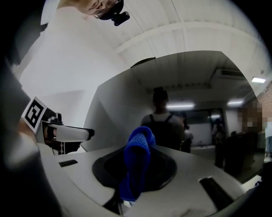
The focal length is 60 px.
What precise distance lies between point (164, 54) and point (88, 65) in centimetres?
161.2

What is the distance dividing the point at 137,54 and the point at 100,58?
0.932m

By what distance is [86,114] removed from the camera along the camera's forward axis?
64.9 centimetres

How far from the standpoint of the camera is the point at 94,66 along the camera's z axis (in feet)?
2.493

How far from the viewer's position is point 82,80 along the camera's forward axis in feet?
2.047

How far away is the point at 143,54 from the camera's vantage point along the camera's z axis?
1.302 meters

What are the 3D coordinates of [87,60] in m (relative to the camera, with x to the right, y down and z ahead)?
(-0.714, -0.700, 0.653)

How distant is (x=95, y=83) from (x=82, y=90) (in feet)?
0.682

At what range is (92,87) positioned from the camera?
75.1 centimetres

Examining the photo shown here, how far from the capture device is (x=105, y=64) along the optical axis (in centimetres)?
94.5

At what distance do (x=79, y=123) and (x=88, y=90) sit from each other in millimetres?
428

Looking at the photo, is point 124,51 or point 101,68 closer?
point 101,68

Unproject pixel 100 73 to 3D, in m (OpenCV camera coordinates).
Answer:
(-0.568, -0.558, 0.859)

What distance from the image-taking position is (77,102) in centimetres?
58.0

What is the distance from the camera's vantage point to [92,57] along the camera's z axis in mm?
729
